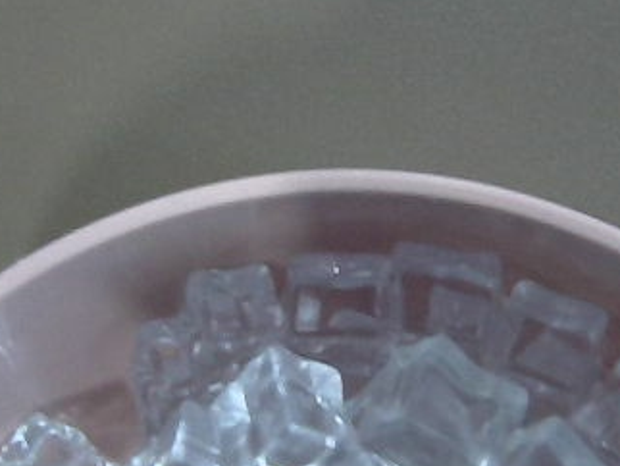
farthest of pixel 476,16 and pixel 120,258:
pixel 476,16
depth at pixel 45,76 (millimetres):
246
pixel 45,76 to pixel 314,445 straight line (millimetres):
130
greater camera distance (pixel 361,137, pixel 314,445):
pixel 361,137
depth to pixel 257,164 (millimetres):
239
